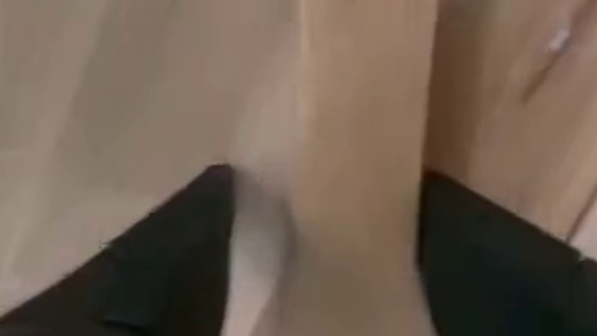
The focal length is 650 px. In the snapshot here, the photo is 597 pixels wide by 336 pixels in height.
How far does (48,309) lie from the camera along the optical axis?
0.064 metres

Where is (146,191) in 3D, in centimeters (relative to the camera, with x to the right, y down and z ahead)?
(-2.2, 0.3, 9.2)

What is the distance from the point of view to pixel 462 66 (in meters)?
0.085

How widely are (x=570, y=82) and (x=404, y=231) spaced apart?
0.100 ft

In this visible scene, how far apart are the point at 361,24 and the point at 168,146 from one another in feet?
0.103

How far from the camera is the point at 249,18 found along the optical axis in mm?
81

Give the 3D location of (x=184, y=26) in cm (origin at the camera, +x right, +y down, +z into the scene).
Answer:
(-1.5, -1.8, 8.1)

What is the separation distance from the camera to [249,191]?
92 millimetres

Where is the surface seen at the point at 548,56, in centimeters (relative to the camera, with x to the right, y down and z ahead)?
(3.3, -1.5, 8.6)

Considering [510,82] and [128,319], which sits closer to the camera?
[128,319]

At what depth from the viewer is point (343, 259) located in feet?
0.300

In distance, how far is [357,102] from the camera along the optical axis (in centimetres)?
8.1

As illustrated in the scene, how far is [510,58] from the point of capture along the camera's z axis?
0.281ft

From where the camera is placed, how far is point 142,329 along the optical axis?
0.061 meters

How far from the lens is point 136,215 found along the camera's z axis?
94 millimetres

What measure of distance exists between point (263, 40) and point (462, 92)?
0.028 metres

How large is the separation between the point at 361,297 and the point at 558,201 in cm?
3.3

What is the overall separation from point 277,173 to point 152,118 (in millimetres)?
19

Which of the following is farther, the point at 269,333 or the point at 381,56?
the point at 269,333
